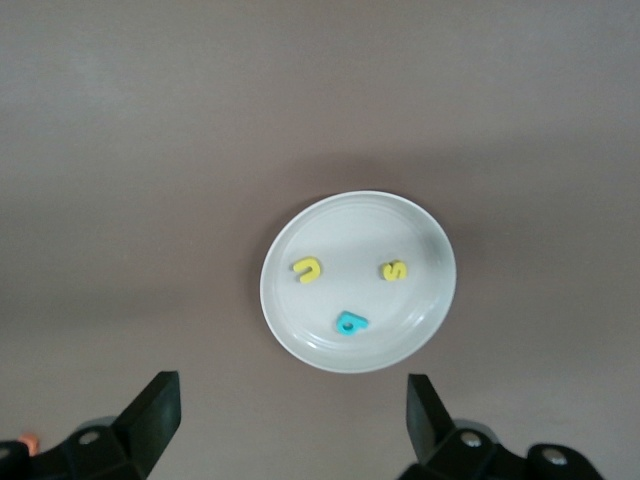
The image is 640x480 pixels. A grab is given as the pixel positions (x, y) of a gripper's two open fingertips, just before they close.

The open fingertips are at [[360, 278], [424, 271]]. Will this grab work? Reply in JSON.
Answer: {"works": false, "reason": "blocked"}

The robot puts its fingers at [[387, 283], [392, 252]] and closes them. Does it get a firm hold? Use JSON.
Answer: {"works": true}

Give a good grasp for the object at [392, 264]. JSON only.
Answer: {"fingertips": [[391, 282], [392, 252]]}

